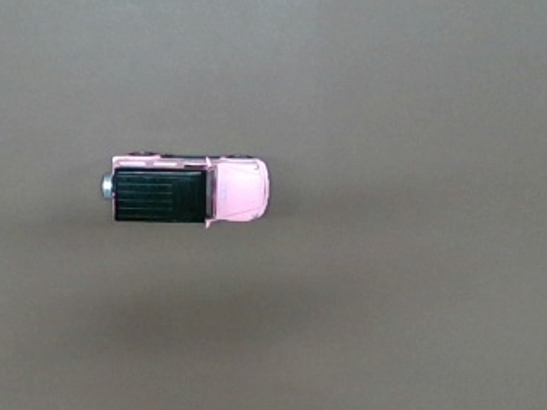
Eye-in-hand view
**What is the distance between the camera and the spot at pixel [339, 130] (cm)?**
55.2 cm

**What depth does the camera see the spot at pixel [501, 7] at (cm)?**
54.5 cm

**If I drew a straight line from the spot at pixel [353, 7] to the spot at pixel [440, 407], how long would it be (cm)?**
35.8 cm

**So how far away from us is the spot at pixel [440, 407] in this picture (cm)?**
60.8 cm

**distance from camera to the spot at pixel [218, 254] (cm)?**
56.3 cm

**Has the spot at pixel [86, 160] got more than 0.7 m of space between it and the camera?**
no

